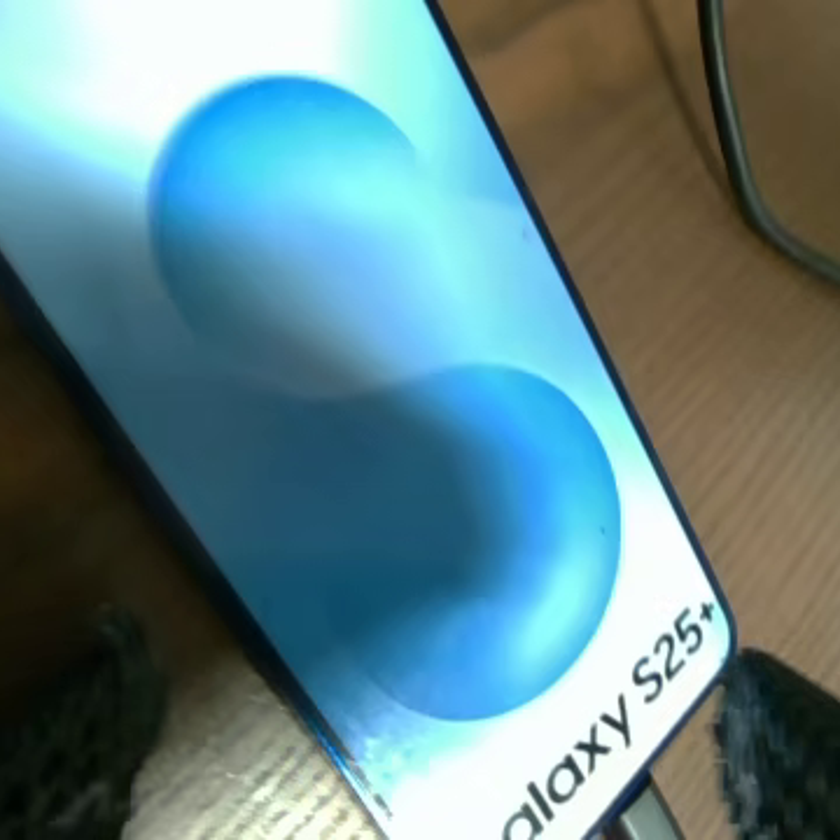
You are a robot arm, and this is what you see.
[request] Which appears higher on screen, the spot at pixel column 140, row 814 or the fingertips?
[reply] The fingertips
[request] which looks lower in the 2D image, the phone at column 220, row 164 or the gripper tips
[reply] The gripper tips
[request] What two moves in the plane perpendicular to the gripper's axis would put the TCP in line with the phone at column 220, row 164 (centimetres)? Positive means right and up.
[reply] [-2.7, 5.9]
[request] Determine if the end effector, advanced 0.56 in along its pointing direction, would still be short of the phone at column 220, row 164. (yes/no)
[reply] Yes
